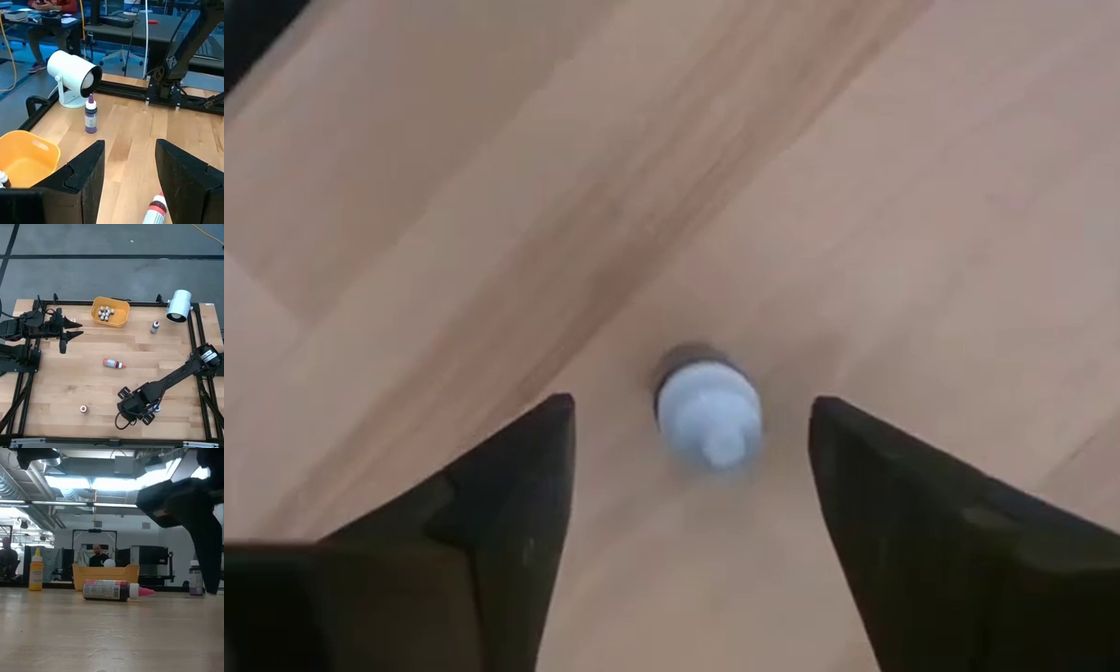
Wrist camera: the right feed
the surface at <1001, 124> depth (from camera):
127 mm
straight-line distance the white cap at <705, 412> to the surface at <844, 194>:
58 mm
lens-to-white cap at <705, 412> distance:
101 mm
the surface at <903, 105> camera depth:
126 mm
